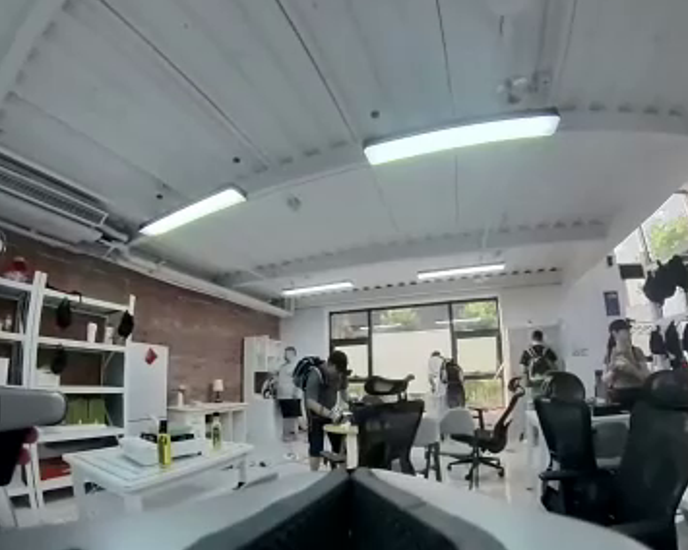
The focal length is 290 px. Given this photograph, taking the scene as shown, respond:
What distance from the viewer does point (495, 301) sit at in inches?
170.37

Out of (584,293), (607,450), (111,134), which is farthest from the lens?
(584,293)

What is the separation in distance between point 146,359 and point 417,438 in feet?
9.635

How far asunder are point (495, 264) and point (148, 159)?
3.909 metres

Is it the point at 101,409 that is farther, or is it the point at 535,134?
the point at 101,409

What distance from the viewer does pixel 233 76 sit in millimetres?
1623

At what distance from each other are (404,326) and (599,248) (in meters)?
3.120

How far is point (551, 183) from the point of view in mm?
2454

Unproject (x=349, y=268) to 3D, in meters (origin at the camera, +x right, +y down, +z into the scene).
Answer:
(0.080, -0.098, 4.085)

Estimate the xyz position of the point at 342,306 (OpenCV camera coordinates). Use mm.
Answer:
(-36, 553, 5074)

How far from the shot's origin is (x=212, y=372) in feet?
14.198

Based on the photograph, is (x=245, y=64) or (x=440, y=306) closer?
(x=245, y=64)

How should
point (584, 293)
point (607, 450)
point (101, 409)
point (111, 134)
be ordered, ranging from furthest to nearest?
point (584, 293) → point (101, 409) → point (111, 134) → point (607, 450)

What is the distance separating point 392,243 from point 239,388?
11.905ft

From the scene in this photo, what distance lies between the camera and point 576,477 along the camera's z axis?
93.1 centimetres

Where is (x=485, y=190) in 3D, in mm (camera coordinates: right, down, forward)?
(1373, -864, 2710)

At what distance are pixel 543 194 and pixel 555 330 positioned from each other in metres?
2.422

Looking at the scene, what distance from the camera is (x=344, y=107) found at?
6.229 ft

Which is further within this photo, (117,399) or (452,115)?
(117,399)

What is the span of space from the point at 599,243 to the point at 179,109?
15.039ft

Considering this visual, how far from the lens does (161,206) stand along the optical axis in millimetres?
2817

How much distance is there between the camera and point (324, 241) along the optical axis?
3.807 meters

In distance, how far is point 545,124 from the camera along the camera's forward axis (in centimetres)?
142.9
